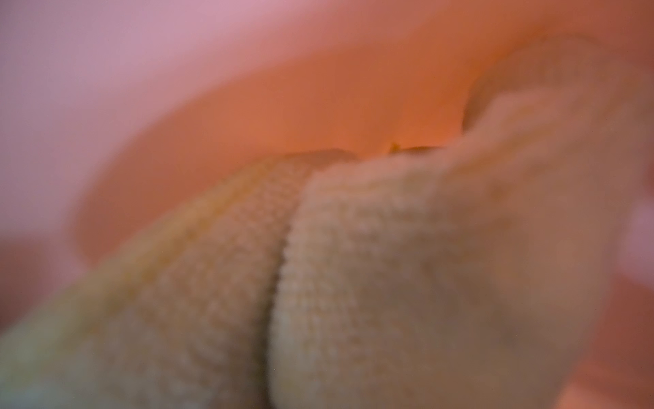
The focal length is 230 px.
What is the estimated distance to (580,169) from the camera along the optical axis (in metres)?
0.072

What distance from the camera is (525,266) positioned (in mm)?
68

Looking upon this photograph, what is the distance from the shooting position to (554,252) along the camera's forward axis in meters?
0.070

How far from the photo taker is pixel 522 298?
0.067 metres

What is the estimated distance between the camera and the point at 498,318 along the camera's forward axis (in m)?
0.067

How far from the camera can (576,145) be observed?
73mm
